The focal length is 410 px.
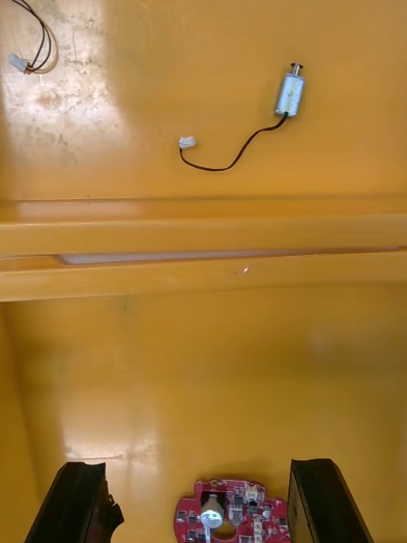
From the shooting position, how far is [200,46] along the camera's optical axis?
0.223 m

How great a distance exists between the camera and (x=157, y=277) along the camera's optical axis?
187 mm

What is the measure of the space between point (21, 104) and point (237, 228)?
0.474ft

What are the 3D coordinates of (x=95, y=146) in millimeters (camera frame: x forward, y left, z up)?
(233, 61, 71)

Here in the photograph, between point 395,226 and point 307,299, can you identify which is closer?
point 395,226

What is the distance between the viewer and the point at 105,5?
0.217m

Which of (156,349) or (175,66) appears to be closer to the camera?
(175,66)

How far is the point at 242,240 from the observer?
185mm

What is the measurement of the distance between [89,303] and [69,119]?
0.353 ft

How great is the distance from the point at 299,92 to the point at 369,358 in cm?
17.2

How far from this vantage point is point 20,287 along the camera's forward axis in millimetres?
188

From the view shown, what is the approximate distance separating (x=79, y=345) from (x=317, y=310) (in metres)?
0.155

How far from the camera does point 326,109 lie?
9.16 inches

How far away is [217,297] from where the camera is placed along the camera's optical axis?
25.6cm

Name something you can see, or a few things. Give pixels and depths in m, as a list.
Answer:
- board (231,537): 0.291 m

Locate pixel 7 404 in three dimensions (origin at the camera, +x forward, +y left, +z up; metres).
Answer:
(0.264, 0.129, -0.088)

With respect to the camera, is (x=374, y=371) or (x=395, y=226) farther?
(x=374, y=371)

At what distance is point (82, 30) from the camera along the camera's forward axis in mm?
219
